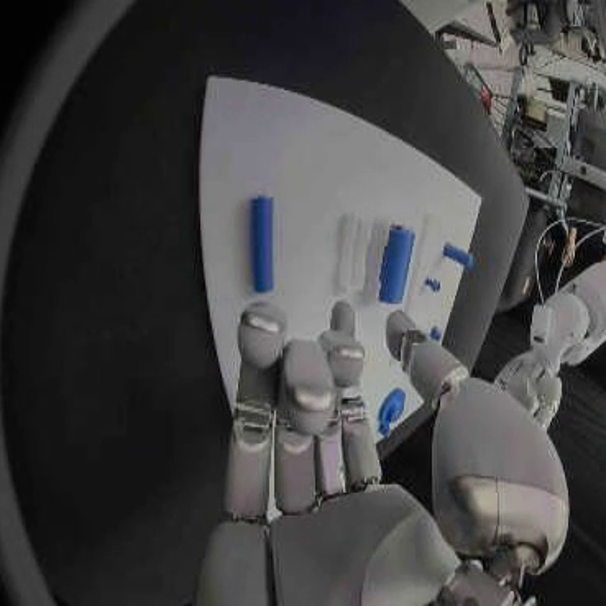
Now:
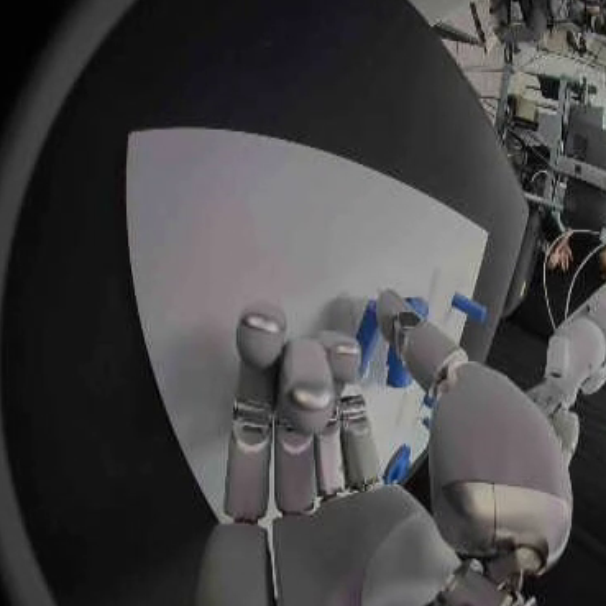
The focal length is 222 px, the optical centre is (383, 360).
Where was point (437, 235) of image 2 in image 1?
[436, 192]
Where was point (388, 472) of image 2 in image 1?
[382, 414]
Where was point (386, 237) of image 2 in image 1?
[394, 180]
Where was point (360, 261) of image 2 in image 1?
[373, 193]
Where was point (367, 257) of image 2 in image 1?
[379, 191]
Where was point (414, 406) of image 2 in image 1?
hidden
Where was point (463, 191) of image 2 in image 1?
[461, 162]
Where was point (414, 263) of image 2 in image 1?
[416, 209]
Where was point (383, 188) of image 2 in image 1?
[394, 142]
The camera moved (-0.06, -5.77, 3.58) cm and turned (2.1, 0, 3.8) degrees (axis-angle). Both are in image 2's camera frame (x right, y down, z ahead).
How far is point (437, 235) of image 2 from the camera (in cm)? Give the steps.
In image 1: (436, 192)
Lens distortion: too large to triangulate
Estimated depth ≈ 20.2 cm
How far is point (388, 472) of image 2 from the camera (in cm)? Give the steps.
In image 1: (382, 414)
Lens distortion: too large to triangulate
Estimated depth ≈ 31.8 cm
